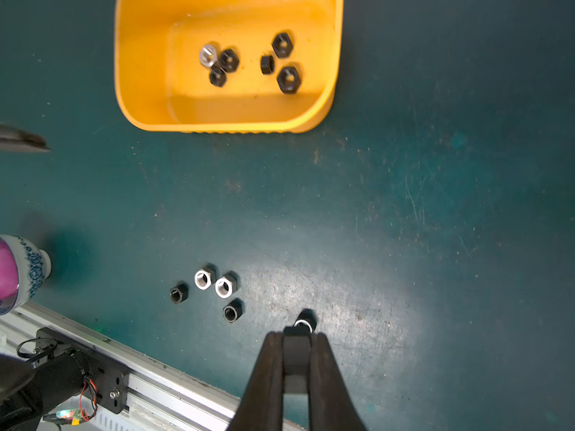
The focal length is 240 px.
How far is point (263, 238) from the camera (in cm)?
30.0
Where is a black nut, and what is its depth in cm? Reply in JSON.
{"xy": [289, 79], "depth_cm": 27.6}
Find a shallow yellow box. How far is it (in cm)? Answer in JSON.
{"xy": [169, 99], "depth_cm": 32.1}
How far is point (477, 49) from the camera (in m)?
0.23
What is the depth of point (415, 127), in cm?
24.7
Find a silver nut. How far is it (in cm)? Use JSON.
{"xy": [226, 284], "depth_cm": 31.8}
